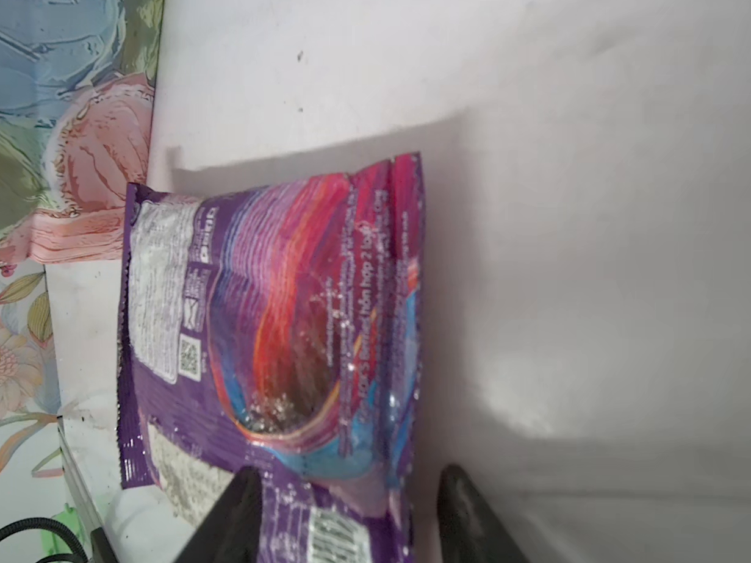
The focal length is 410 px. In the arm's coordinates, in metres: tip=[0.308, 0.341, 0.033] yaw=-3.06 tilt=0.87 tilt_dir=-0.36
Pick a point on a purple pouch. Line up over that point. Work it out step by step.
Purple pouch: pixel (270, 304)
Going straight down, the gripper lands at: (341, 489)
Offset right in the picture ≈ -0.019 m
Offset up in the picture ≈ 0.039 m
Picture right, in the arm's axes = (cos(yaw), sin(yaw)) = (cos(-3.06), sin(-3.06)) = (-0.997, -0.082)
Picture up, in the arm's axes = (-sin(yaw), cos(yaw)) = (0.082, -0.997)
Move = offset right × picture right + offset up × picture up = -0.019 × (-0.997, -0.082) + 0.039 × (0.082, -0.997) = (0.022, -0.037) m
Target = tip + move = (0.308, 0.341) + (0.022, -0.037) = (0.330, 0.304) m
Distance to move = √(0.022² + (-0.037)²) = 0.043 m
Lined up before moving (within 0.02 m)? 0.043 ≥ 0.02, so no
